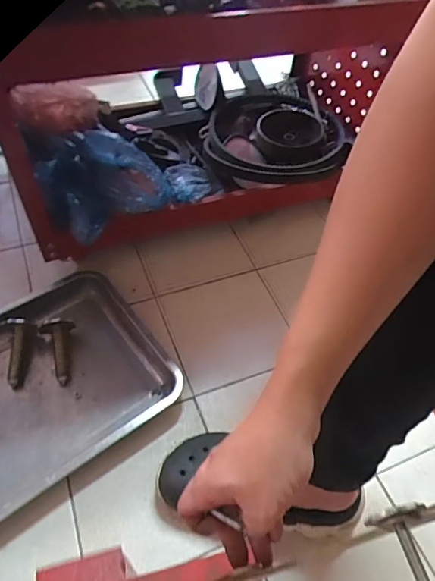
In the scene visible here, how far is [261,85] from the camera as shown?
926mm

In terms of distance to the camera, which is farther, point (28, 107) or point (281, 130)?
point (281, 130)

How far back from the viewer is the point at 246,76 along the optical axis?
0.920 metres

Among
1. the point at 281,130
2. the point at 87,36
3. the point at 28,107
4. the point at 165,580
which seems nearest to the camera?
the point at 87,36

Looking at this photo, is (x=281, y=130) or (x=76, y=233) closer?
(x=76, y=233)

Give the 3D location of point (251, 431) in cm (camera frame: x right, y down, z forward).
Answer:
(2.2, 9.1, 28.0)

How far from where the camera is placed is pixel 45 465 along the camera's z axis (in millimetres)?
568

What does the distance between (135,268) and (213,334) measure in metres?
0.180

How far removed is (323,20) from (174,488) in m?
0.625

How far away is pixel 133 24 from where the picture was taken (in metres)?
0.449

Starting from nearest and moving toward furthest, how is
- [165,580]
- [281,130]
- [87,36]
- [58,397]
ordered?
1. [87,36]
2. [165,580]
3. [58,397]
4. [281,130]

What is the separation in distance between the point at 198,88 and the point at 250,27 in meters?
0.386

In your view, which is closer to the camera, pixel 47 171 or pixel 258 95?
pixel 47 171

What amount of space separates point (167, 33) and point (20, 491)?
1.871ft

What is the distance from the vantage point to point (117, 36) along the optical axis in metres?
0.457

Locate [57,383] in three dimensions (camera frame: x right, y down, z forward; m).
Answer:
(-0.233, 0.136, 0.637)

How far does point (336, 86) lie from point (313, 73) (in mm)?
93

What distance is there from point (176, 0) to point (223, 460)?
0.606 m

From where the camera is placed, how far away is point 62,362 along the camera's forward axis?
0.647 meters

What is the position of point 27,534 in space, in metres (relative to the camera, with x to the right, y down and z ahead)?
(-0.230, 0.296, 0.529)

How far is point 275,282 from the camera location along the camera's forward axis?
0.810m

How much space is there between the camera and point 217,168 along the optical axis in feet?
2.507

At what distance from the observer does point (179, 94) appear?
3.044 feet
